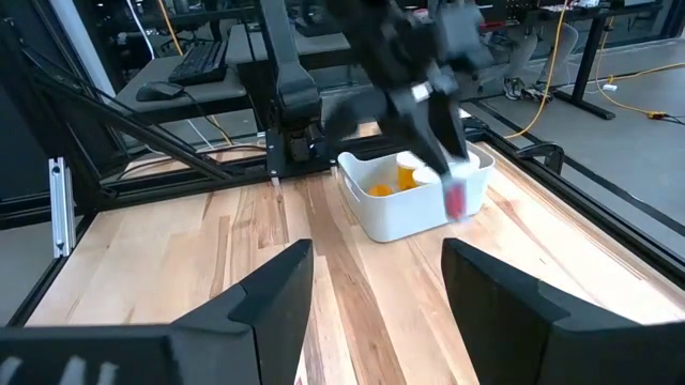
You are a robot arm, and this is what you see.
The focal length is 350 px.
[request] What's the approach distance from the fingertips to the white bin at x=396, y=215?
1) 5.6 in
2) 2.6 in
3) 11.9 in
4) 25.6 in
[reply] 3
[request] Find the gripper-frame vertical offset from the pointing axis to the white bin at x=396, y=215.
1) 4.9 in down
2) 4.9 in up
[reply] 1
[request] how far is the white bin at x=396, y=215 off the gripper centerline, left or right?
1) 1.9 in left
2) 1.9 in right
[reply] 2
